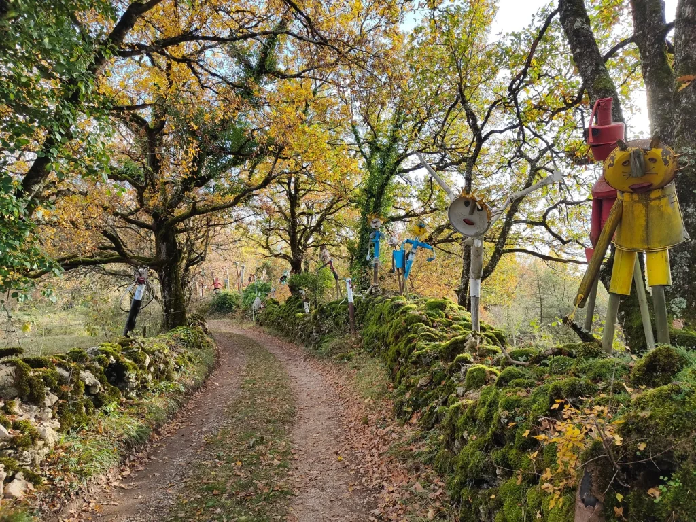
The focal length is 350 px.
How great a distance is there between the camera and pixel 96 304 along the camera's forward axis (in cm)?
1032

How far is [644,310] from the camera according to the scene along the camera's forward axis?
9.35 ft

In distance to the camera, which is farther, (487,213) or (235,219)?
(235,219)

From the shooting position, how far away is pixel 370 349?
31.8ft

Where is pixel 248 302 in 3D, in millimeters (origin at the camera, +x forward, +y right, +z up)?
(26625, -7562, -3123)

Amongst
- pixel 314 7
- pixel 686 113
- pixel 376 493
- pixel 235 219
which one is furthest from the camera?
pixel 235 219

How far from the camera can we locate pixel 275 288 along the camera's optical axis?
27.4 m

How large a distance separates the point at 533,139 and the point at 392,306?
5509 millimetres

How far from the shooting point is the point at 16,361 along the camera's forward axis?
4383 millimetres

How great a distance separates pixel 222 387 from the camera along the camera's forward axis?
29.8 ft

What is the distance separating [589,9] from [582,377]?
7.63 metres

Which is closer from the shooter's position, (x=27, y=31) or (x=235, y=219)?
(x=27, y=31)

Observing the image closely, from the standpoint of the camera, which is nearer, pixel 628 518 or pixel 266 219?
pixel 628 518

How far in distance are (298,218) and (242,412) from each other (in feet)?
47.0

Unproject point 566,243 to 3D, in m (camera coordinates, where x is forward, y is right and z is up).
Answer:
(10.10, 6.30, 0.50)

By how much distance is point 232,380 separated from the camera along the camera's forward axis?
9.83m

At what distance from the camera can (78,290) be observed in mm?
12102

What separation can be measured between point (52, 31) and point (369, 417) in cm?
647

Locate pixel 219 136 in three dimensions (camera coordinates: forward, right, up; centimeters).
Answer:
(1031, -377, 365)

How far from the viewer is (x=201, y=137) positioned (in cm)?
1033

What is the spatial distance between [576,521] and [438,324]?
209 inches

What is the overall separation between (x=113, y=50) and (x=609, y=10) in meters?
7.21

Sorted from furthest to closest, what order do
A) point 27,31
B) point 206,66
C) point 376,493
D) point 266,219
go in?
point 266,219
point 206,66
point 376,493
point 27,31
